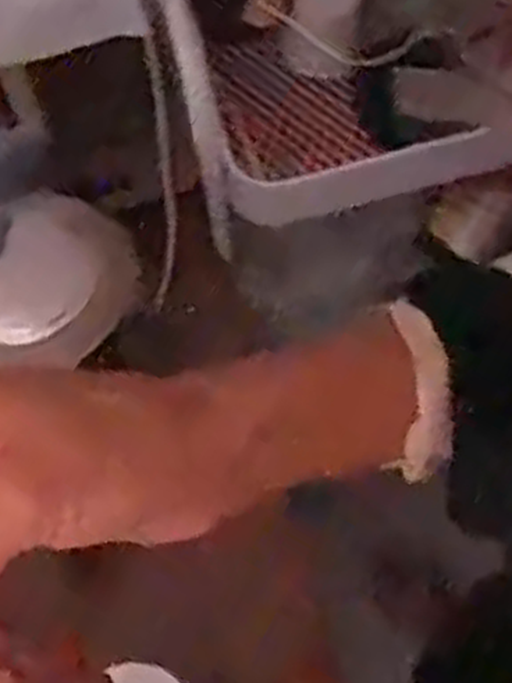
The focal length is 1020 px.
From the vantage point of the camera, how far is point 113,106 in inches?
31.19

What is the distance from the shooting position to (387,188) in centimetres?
78.4

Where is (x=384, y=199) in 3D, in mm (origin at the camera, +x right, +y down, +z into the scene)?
(102, -113, 803)

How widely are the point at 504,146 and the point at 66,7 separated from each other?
375mm

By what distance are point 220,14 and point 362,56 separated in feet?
0.443

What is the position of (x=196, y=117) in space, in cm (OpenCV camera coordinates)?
(-4.5, -17.1, 76.0)

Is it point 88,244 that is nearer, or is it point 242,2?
point 88,244

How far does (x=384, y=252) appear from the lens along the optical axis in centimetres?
84.5

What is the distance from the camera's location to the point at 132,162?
81.9 centimetres

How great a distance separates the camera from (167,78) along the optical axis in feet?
2.577

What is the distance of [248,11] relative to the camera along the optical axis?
0.831 m

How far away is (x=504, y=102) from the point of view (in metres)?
0.779

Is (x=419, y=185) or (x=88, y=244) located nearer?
(x=88, y=244)

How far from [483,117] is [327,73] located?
0.138m

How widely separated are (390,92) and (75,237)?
309 millimetres

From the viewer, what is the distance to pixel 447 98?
2.583 ft

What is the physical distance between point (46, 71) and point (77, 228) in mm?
200

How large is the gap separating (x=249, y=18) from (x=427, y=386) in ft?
1.931

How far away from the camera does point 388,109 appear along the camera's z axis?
81.6 cm

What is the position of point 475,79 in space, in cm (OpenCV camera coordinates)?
(16.9, -20.2, 77.3)
